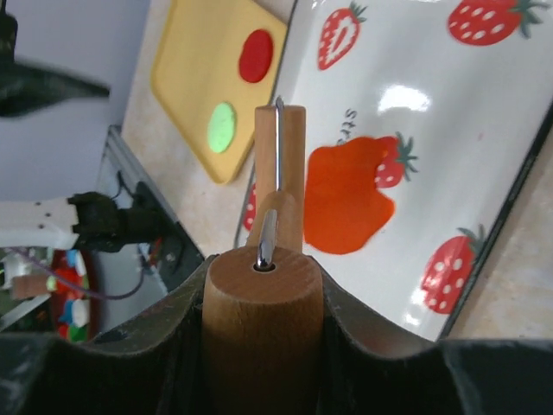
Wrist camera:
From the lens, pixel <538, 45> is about 25 centimeters away.
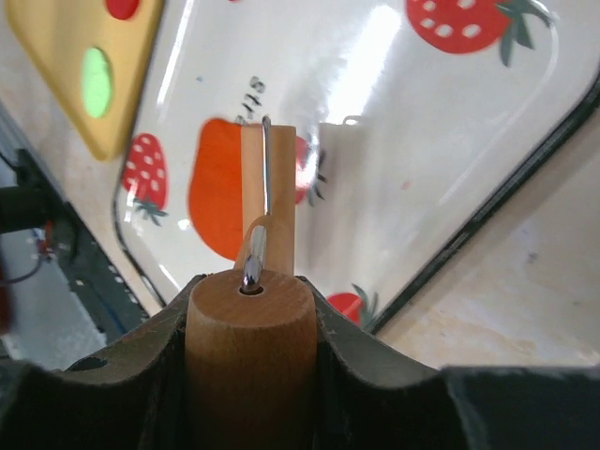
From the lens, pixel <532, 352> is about 20 centimeters away.
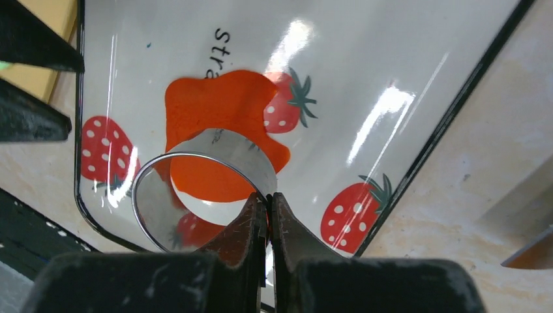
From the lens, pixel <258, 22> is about 19 centimeters away.
